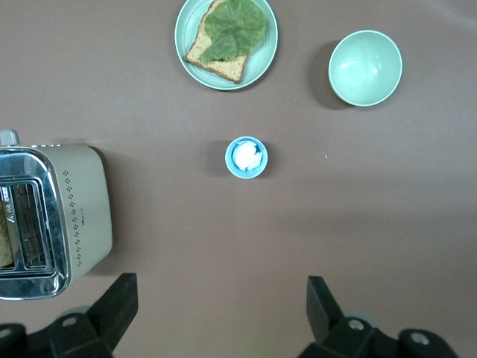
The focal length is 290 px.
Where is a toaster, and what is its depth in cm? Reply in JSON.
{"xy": [55, 212], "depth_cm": 45.7}
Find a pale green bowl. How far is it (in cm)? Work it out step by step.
Pixel: (365, 70)
Opposite edges: (365, 30), (365, 106)
Apparent size = 106 − 30 = 76 px
True size ≈ 13.7 cm
Distance from the camera = focal length × true size / apparent size = 290 × 13.7 / 76 = 52.3 cm
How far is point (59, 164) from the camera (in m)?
0.47
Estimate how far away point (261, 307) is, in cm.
66.0
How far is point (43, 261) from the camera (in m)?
0.48
